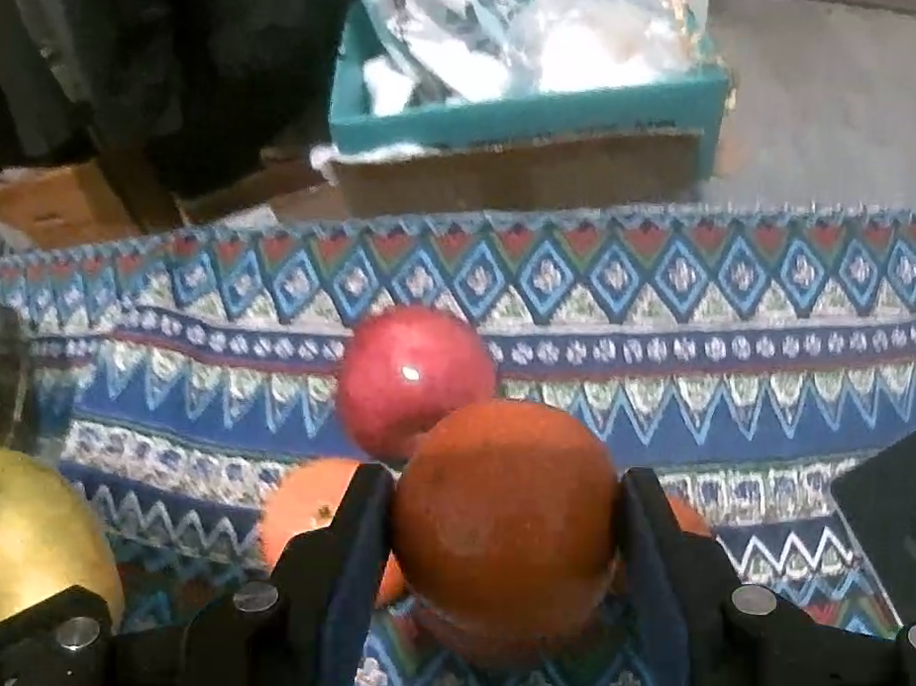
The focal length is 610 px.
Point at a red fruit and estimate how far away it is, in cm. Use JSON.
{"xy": [411, 362], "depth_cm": 23.9}
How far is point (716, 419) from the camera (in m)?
0.29
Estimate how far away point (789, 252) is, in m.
0.31
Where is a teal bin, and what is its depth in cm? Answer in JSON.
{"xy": [691, 103], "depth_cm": 48.5}
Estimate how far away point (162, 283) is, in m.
0.33
